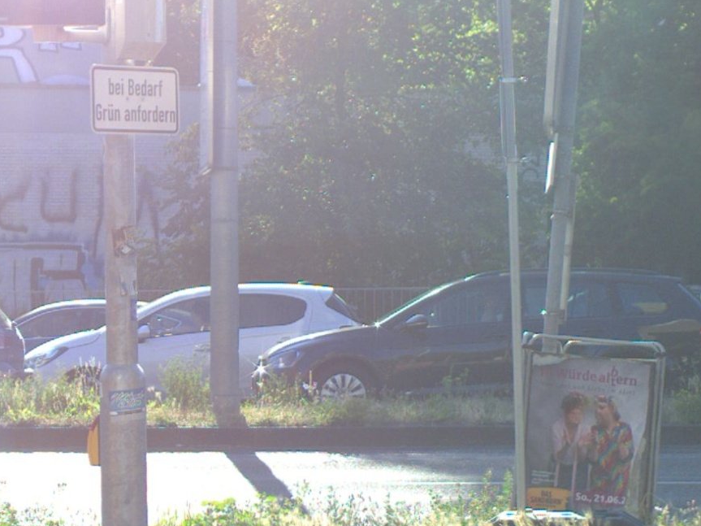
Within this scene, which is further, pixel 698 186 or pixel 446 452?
pixel 698 186

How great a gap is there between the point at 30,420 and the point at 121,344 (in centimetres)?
666

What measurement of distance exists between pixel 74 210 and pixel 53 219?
0.44 meters

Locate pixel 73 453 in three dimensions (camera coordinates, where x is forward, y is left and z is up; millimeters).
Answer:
(22108, 2207, -1509)

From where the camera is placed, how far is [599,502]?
45.5ft

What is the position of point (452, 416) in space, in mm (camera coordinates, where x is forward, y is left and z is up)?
(23123, -838, -1267)

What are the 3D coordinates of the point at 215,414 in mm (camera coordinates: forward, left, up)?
(23848, 1159, -1290)

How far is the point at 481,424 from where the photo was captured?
904 inches

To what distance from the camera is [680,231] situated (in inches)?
1924

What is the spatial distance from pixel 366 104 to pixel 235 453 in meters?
19.6

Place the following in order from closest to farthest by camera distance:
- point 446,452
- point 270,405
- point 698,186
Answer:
point 446,452 → point 270,405 → point 698,186

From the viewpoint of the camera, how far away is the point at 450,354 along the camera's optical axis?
26.0 metres

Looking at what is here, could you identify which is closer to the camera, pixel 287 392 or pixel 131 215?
pixel 287 392

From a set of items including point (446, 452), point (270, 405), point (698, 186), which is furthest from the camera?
point (698, 186)

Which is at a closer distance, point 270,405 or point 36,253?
point 270,405

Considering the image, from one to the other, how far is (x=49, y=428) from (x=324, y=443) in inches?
89.1

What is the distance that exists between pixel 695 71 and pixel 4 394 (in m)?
29.3

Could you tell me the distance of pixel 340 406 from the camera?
2368 cm

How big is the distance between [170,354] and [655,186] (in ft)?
78.6

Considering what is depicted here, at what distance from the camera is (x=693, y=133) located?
172ft

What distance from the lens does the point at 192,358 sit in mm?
29627

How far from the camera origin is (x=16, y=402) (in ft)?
77.9

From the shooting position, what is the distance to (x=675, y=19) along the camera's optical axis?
5511 cm
